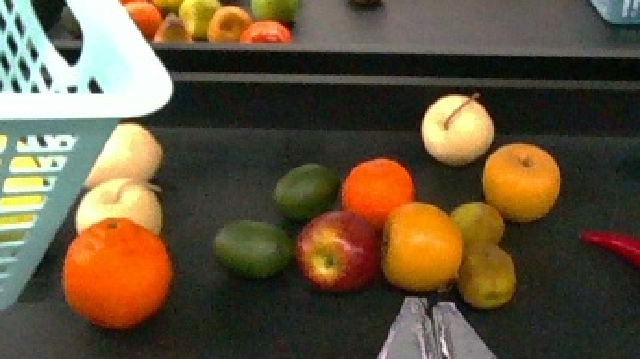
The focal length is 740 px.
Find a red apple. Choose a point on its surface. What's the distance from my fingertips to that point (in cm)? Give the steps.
Where the fingertips would meet: at (420, 328), depth ≈ 10.0 cm
Red apple: at (335, 241), depth ≈ 68.6 cm
Ahead = object depth - fingertip depth = 68.6 - 10.0 = 58.6 cm
Right of the fingertips ≈ -3.3 cm
Down from the fingertips ≈ 5.1 cm
Straight-line distance = √(ahead² + right² + down²) = √(58.6² + (-3.3)² + 5.1²) = 58.9 cm
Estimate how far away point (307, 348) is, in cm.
65.2
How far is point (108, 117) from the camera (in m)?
0.346
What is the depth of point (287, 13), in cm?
124.3
